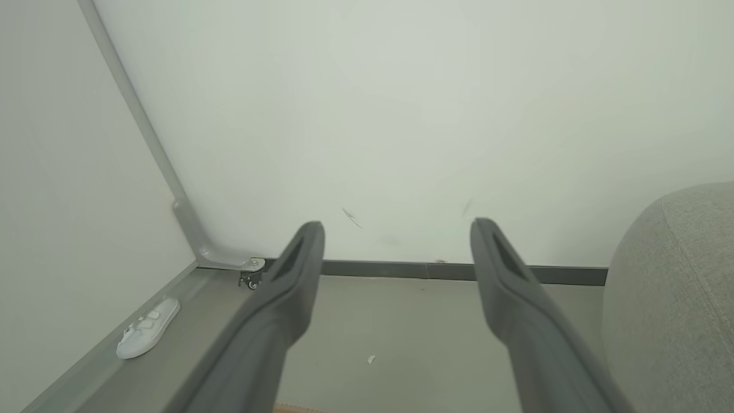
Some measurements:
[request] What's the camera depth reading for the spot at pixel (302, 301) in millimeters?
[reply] Around 89 mm.
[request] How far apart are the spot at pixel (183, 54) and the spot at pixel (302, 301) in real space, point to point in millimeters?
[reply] Around 815 mm.
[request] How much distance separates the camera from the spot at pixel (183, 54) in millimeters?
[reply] Around 752 mm.
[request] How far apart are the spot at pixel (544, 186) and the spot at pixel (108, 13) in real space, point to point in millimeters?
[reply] Around 914 mm.
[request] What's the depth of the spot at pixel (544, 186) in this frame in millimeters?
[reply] Around 646 mm.
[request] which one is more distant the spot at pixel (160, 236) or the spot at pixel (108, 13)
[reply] The spot at pixel (160, 236).
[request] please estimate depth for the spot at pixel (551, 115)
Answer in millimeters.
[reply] Around 581 mm.
